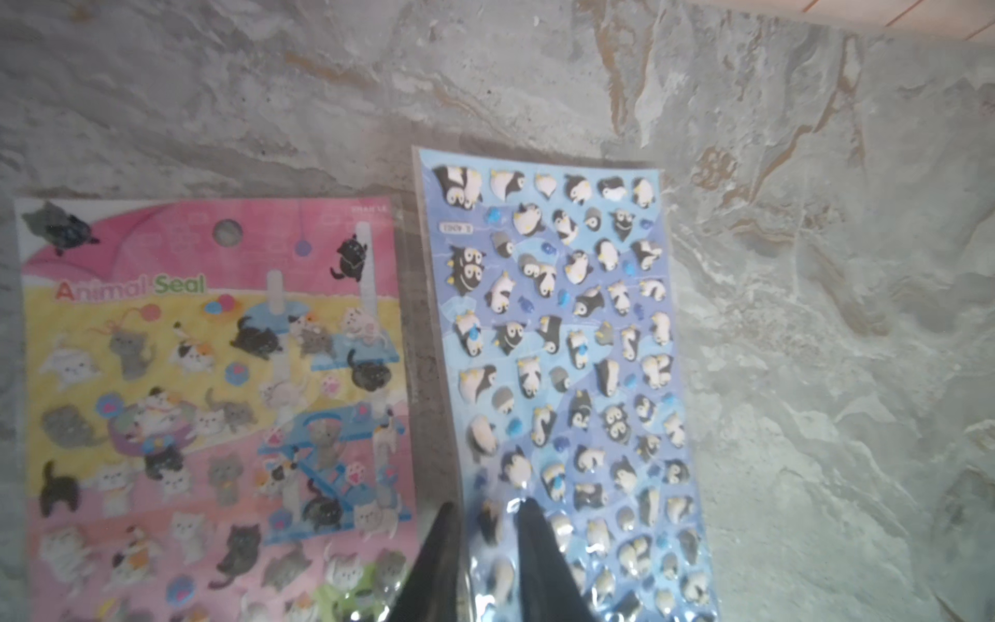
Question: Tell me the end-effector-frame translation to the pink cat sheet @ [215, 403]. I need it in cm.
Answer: Left 7.7 centimeters / up 2.3 centimeters / forward 1.6 centimeters

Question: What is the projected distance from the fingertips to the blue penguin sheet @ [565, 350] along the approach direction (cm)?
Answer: About 4.1 centimeters

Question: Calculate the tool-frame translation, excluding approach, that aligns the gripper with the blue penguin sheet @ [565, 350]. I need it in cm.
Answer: Right 2.7 centimeters / up 2.4 centimeters

